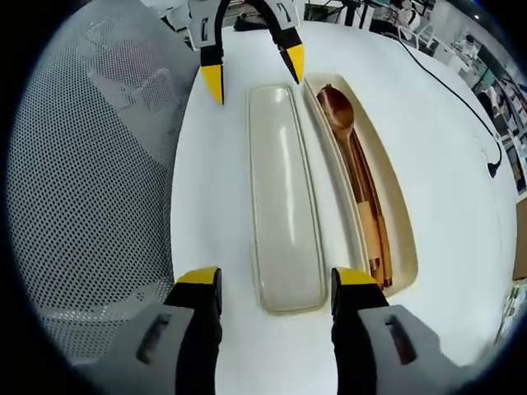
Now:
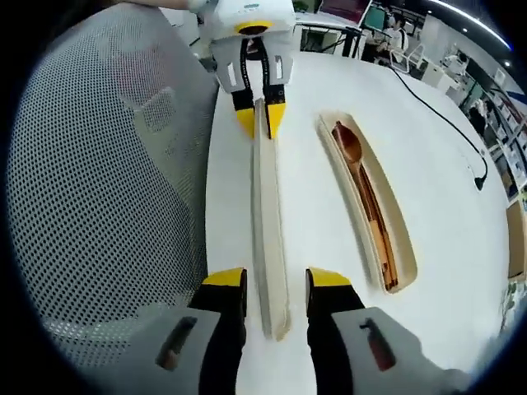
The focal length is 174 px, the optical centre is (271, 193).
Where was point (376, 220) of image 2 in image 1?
[369, 202]
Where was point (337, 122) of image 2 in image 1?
[327, 85]
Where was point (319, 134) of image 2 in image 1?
[305, 100]
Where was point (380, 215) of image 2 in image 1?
[375, 195]
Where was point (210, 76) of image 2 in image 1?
[194, 51]
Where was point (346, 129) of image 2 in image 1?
[336, 92]
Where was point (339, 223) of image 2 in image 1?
[321, 202]
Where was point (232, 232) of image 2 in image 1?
[195, 210]
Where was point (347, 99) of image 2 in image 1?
[342, 64]
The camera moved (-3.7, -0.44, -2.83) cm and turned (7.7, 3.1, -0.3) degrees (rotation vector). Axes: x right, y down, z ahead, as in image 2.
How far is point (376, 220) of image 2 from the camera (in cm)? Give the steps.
Same point in image 1: (369, 202)
Lens distortion: too large to triangulate
Depth by eye ≈ 15.8 cm
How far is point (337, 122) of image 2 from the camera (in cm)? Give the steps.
Same point in image 1: (327, 85)
Lens distortion: too large to triangulate
Depth by eye ≈ 23.3 cm
